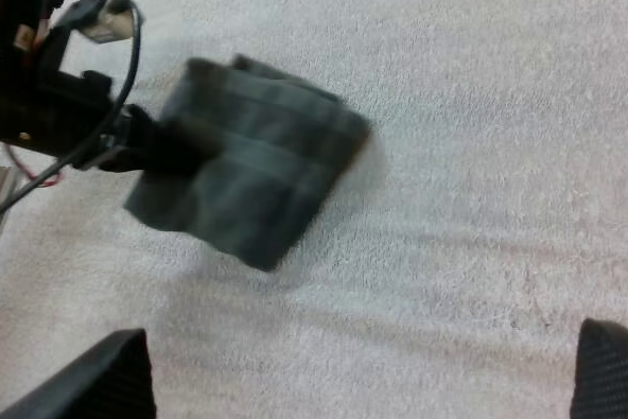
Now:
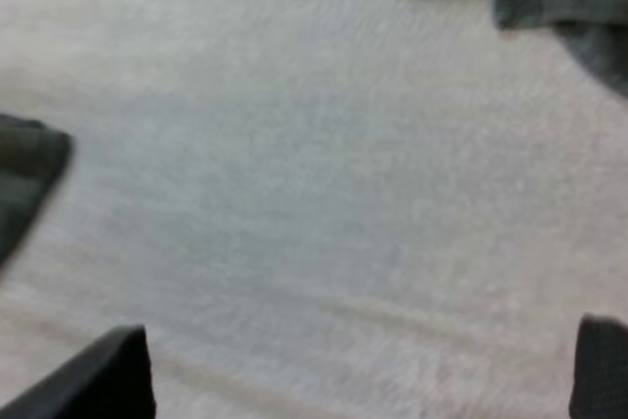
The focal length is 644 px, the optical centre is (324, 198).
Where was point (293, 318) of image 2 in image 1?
[380, 252]
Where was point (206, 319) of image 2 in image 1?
[301, 263]
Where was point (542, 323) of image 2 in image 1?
[624, 224]
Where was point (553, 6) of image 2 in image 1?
out of view
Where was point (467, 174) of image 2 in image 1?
[534, 92]
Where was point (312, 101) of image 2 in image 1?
[375, 47]
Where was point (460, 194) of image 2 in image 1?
[529, 113]
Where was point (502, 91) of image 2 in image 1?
[561, 5]
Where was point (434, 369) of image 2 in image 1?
[519, 281]
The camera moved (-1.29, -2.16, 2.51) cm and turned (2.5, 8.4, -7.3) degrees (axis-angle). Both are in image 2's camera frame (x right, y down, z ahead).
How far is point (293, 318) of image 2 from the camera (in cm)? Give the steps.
Same point in image 1: (380, 252)
Lens distortion: small
Corrected for the turn = (380, 252) rotated by (-2.5, -8.4, 7.3) degrees = (277, 281)
Disparity in y = 281 - 318 = -37 px
Pixels from centre = 281 - 198 = 83 px
Depth = (focal length * move down - pixels from centre * move ahead) / disparity = (644 * (-2.16) - 83 * 2.51) / (-37) = (-1391.04 - 208.33) / (-37) = -1599.37 / (-37) = 43.2 cm
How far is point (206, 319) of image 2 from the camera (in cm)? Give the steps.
Same point in image 1: (301, 263)
Lens distortion: small
Corrected for the turn = (301, 263) rotated by (-2.5, -8.4, 7.3) degrees = (195, 283)
Disparity in y = 283 - 319 = -36 px
Pixels from centre = 283 - 198 = 85 px
Depth = (focal length * move down - pixels from centre * move ahead) / disparity = (644 * (-2.16) - 85 * 2.51) / (-36) = (-1391.04 - 213.35) / (-36) = -1604.39 / (-36) = 44.6 cm
